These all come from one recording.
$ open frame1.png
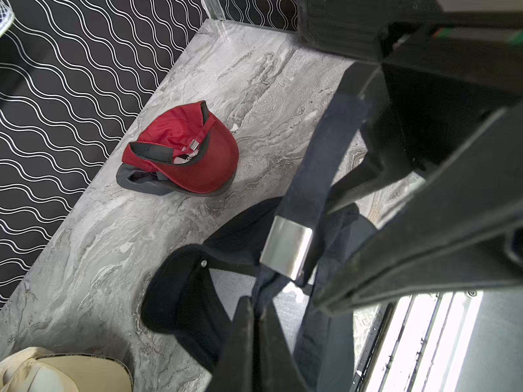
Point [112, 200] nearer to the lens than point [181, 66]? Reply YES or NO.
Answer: YES
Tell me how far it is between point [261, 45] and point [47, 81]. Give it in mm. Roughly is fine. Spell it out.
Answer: Four hundred ninety-nine millimetres
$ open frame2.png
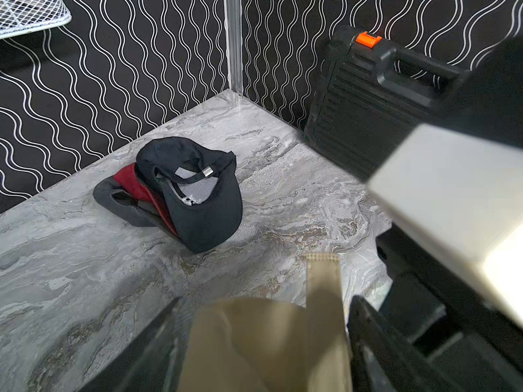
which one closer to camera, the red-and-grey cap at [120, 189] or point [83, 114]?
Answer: The red-and-grey cap at [120, 189]
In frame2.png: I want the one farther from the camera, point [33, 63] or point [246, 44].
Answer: Point [246, 44]
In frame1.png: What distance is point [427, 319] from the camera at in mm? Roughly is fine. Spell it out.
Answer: Three hundred thirty-one millimetres
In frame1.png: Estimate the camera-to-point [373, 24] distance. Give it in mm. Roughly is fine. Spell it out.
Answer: Four hundred one millimetres
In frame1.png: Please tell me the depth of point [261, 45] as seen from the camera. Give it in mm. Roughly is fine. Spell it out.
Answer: Five hundred seventy-eight millimetres
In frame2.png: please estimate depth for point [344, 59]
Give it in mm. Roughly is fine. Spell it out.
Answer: Four hundred thirty-two millimetres
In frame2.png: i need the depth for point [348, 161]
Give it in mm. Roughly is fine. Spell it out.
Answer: Five hundred sixty-five millimetres
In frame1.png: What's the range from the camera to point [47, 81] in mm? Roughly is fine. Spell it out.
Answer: Four hundred forty-three millimetres
